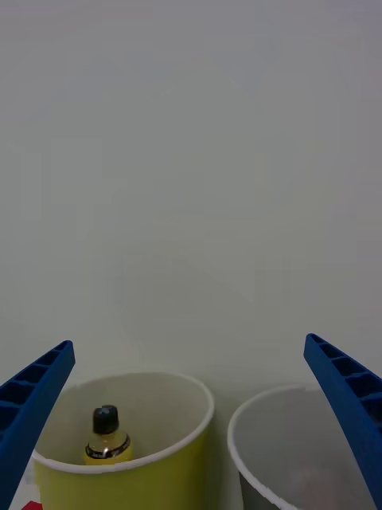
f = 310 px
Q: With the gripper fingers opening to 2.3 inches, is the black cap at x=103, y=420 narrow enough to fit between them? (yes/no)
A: Yes.
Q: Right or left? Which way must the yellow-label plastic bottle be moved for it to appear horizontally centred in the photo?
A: right
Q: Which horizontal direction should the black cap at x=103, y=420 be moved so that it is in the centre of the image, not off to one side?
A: right
